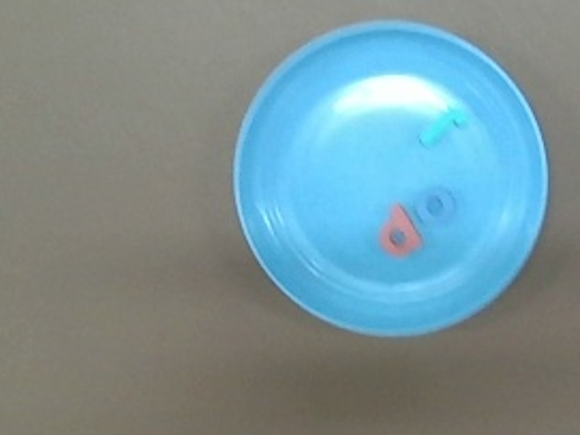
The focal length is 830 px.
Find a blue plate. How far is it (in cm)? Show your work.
Position in the image: (317, 193)
Opposite edges: (234, 178), (548, 178)
Span in the image = 548 - 234 = 314 px
Physical span: about 19.9 cm
Distance from the camera = focal length * physical span / span in the image = 830 * 19.9 / 314 = 52.6 cm
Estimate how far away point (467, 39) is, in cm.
53.1
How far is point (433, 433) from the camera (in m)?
0.579
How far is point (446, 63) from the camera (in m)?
0.522
